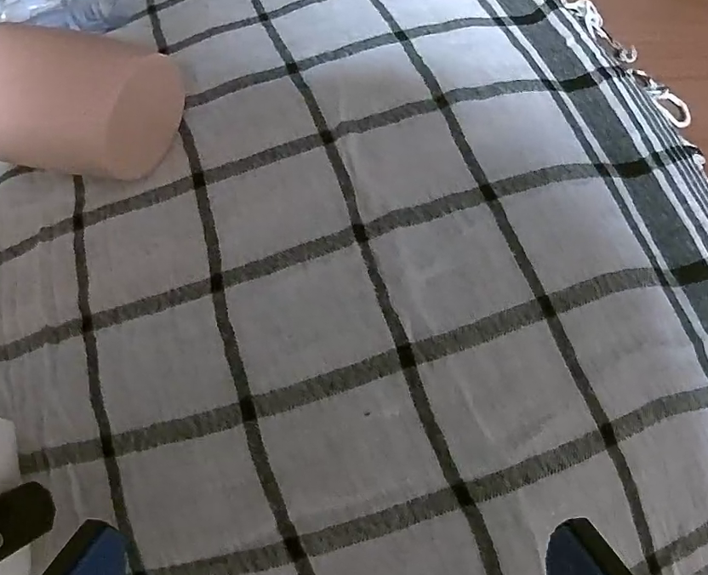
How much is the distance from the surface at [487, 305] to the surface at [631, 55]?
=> roughly 18.7 centimetres
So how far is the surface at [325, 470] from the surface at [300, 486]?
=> Roughly 1.0 centimetres.
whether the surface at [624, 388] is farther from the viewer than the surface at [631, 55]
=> No
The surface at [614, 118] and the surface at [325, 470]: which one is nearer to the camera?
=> The nearer one is the surface at [325, 470].
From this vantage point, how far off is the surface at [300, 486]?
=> Looks like 17.1 centimetres.
